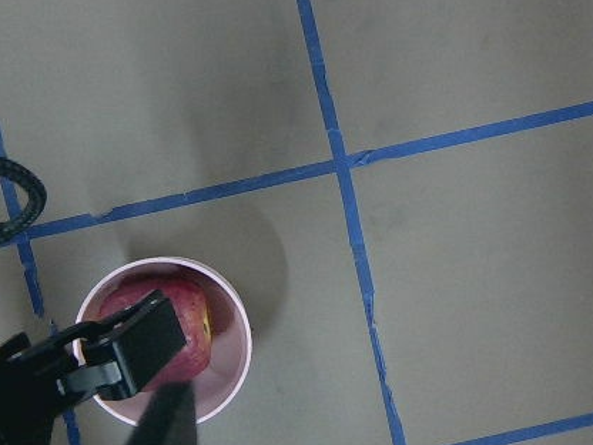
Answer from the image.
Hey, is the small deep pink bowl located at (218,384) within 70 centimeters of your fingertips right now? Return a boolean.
True

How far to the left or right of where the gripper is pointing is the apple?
12.0 centimeters left

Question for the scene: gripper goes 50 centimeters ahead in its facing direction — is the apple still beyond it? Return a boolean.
False

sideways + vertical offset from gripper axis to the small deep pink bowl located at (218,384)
10.3 centimeters left and 13.7 centimeters down

